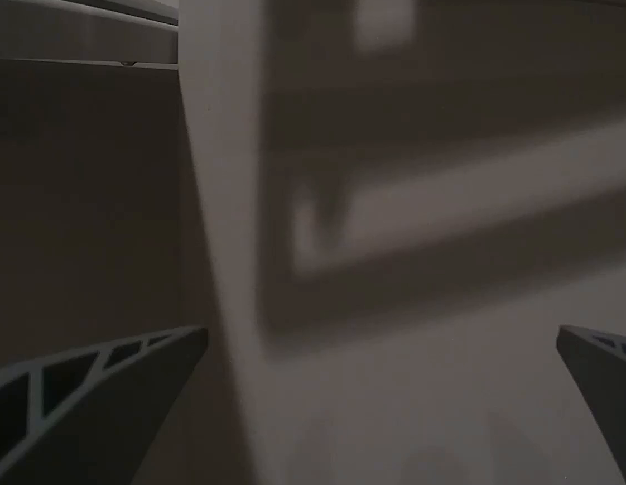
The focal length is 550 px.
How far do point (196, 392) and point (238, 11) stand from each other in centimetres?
19.6

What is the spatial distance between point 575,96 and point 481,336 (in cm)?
13.0

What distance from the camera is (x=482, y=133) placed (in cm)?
24.8

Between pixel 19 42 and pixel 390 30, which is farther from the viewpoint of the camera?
pixel 390 30

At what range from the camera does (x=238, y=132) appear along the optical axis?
0.844 feet

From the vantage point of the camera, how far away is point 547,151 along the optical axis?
0.25m

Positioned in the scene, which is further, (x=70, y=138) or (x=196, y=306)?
(x=70, y=138)

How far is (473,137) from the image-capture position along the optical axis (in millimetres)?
249

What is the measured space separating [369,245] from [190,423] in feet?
0.46

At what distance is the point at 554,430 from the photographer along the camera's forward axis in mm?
291

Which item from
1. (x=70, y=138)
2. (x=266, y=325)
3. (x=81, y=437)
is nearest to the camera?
(x=81, y=437)

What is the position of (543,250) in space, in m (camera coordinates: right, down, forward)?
(0.115, 0.006, 0.262)

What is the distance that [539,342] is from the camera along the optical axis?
0.907 ft

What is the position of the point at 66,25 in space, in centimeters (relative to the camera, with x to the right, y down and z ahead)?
(-7.7, -6.5, 16.2)

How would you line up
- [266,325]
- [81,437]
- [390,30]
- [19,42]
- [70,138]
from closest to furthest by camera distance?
[81,437] → [19,42] → [390,30] → [266,325] → [70,138]

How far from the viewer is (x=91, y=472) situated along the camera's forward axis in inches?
3.32

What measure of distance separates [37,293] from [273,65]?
0.32m

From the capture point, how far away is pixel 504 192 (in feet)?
0.84

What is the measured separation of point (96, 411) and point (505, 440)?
0.27 meters

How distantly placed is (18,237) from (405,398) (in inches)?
13.15

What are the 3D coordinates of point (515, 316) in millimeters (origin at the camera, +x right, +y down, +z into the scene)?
(104, 40, 273)

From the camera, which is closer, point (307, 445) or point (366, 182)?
point (366, 182)

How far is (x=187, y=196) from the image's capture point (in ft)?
0.88
